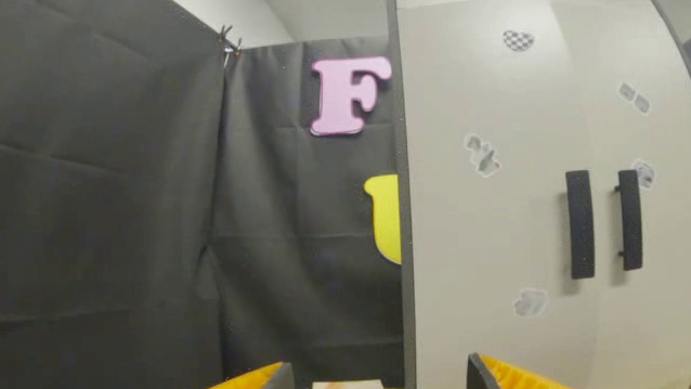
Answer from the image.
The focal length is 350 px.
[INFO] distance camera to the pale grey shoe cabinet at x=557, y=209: 0.479 m
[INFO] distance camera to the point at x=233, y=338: 1.136 m
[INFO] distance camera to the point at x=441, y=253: 0.540 m
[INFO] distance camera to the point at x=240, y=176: 1.301 m
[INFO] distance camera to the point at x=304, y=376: 1.133 m
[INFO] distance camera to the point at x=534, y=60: 0.521 m
